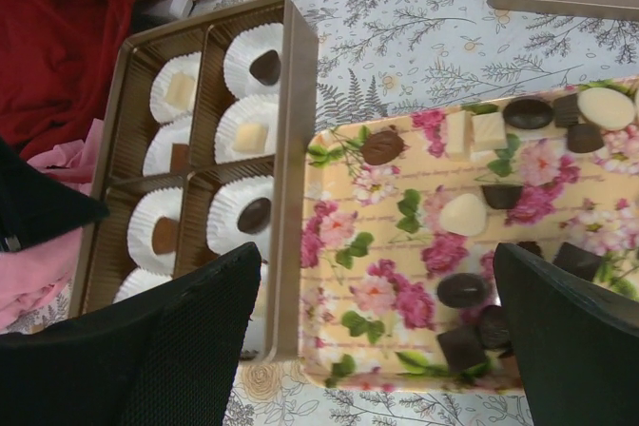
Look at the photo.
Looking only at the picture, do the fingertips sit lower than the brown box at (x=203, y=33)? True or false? True.
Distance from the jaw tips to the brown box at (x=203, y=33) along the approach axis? Approximately 28.6 cm.
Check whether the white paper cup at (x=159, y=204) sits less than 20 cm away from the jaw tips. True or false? False.
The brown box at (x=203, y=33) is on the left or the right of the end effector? Left for the brown box at (x=203, y=33).
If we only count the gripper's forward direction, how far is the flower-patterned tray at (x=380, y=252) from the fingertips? Around 9.5 cm forward.
